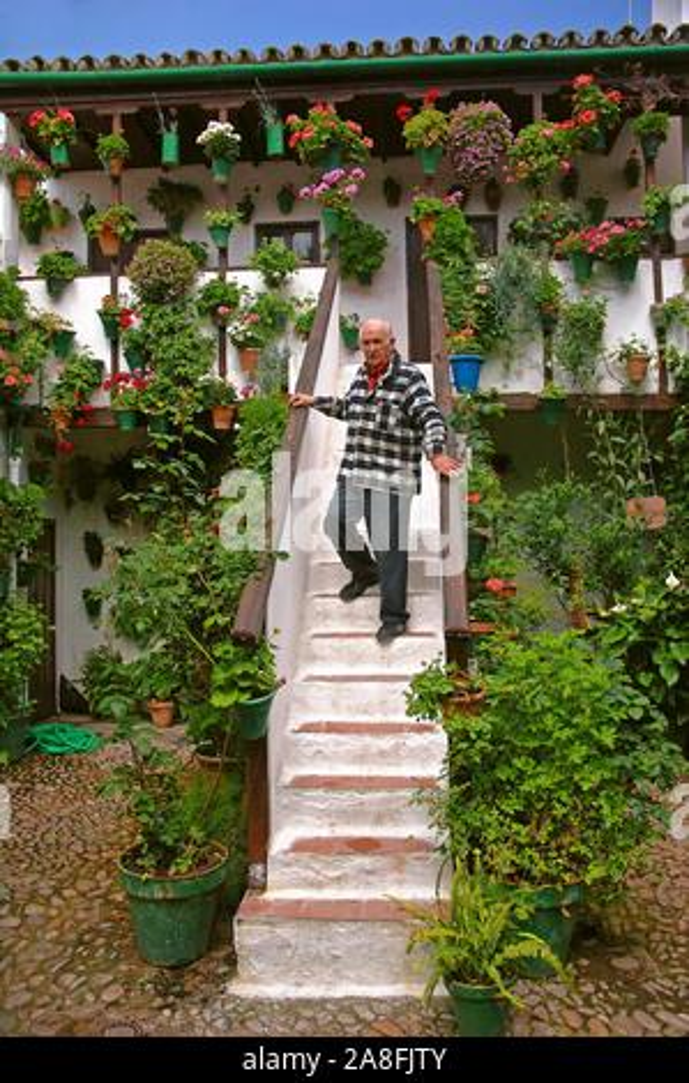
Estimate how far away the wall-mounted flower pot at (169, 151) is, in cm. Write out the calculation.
Endpoints: (170, 130), (170, 168)
Physical span ≈ 37.8 cm
Span in the image = 168 - 130 = 38 px
Focal length ≈ 840 px
Depth = focal length * physical span / span in the image = 840 * 37.8 / 38 = 835.6 cm
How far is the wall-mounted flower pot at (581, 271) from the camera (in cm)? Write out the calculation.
Endpoints: (582, 253), (582, 285)
Physical span ≈ 30.2 cm
Span in the image = 285 - 253 = 32 px
Depth = focal length * physical span / span in the image = 840 * 30.2 / 32 = 792.8 cm
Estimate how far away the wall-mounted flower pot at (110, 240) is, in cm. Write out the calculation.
Endpoints: (103, 226), (115, 257)
Physical span ≈ 32.5 cm
Span in the image = sqrt((115 - 103)^2 + (257 - 226)^2) = 33 px
Depth = focal length * physical span / span in the image = 840 * 32.5 / 33 = 827.3 cm
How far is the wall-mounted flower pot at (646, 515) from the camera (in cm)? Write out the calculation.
Endpoints: (626, 512), (667, 512)
Physical span ≈ 35.6 cm
Span in the image = 667 - 626 = 41 px
Depth = focal length * physical span / span in the image = 840 * 35.6 / 41 = 729.4 cm
